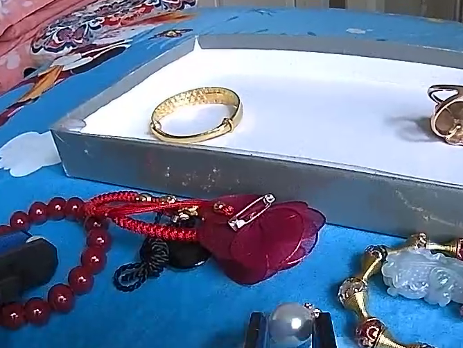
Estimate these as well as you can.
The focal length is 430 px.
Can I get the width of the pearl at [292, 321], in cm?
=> 1.2 cm.
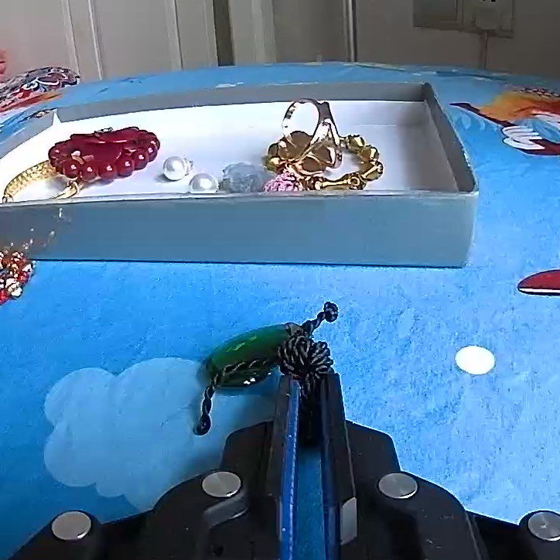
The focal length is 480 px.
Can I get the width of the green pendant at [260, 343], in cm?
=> 1.5 cm.
